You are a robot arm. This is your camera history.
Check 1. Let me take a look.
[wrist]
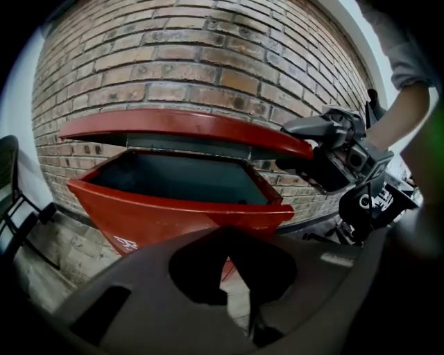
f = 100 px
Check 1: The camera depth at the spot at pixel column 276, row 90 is 10 in.
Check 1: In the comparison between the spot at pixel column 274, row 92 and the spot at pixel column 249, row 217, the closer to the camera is the spot at pixel column 249, row 217.
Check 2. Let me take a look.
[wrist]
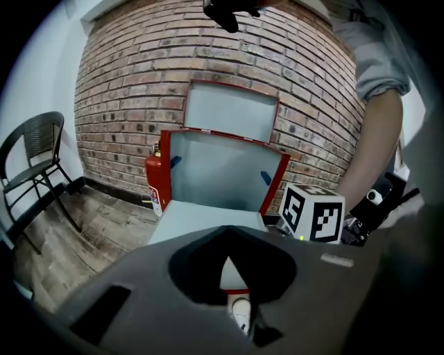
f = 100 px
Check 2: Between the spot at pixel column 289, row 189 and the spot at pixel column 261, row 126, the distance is 13 in.
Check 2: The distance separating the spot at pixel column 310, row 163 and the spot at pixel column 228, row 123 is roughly 19 in.
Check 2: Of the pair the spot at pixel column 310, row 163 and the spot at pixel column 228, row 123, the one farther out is the spot at pixel column 310, row 163.
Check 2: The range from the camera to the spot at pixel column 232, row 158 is 17 in.
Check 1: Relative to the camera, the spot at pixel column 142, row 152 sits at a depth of 9 in.
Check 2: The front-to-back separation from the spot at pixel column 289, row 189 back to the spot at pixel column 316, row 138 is 11 in.
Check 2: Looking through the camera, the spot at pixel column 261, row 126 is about 15 in away.
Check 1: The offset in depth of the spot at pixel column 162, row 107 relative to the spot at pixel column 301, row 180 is -9 in.
